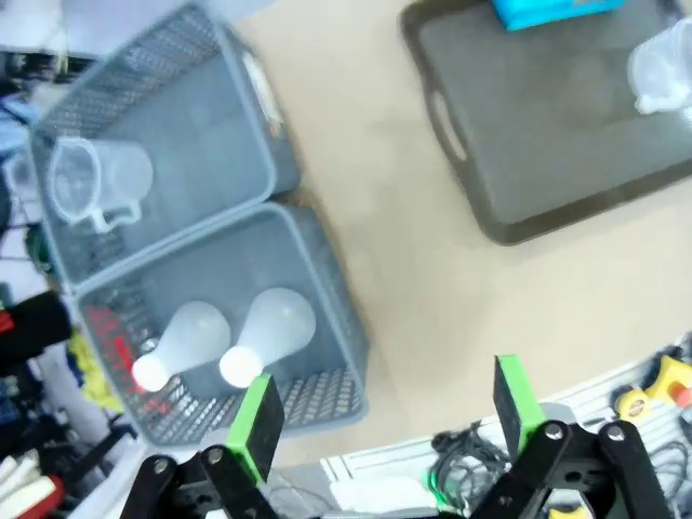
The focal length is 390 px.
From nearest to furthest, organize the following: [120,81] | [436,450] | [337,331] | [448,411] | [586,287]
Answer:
1. [337,331]
2. [120,81]
3. [586,287]
4. [448,411]
5. [436,450]

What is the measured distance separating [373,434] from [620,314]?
0.37 m

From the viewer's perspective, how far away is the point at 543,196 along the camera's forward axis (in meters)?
0.40

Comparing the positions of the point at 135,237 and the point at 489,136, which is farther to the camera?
the point at 135,237

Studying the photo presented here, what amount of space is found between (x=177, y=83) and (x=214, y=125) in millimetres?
85

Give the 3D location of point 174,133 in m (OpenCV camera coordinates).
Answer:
(-0.224, -0.170, 0.451)

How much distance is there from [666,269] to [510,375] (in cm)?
45.8

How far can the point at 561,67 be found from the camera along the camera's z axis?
362 mm

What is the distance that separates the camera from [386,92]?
16.12 inches

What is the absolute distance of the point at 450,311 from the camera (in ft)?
1.49

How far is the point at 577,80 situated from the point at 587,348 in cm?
33.2

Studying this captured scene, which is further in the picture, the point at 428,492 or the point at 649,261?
the point at 428,492

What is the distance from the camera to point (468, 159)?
0.41m

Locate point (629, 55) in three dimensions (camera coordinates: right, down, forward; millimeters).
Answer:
(342, -257, 340)

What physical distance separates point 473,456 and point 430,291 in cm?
36.1

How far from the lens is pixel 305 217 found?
1.282 feet

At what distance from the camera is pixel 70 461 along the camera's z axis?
175.4 centimetres

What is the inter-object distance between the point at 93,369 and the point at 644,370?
186.3cm

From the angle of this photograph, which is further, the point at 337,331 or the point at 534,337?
the point at 534,337

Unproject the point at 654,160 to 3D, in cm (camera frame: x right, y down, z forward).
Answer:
(37.5, -13.0, 36.5)

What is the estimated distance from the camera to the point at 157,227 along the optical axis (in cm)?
48.1

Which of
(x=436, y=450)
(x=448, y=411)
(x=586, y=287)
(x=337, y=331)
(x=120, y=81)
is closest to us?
(x=337, y=331)

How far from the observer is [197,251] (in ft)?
1.58
